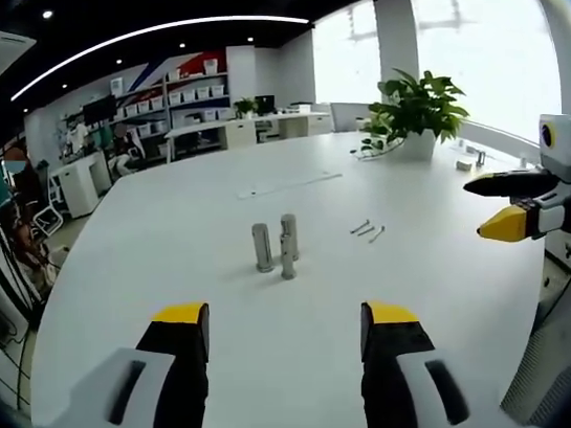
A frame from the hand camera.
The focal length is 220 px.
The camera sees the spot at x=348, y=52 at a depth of 2906 mm.
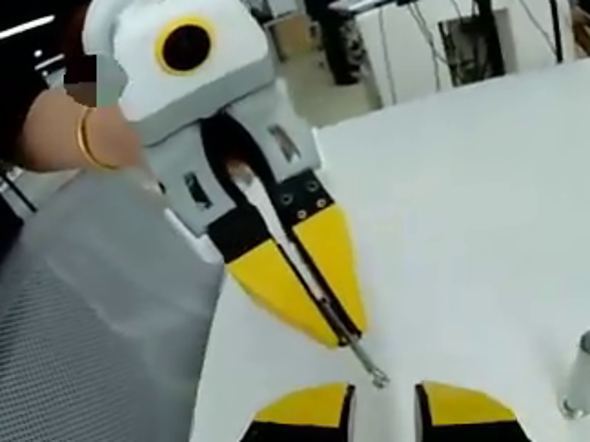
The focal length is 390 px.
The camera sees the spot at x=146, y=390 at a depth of 280 mm.
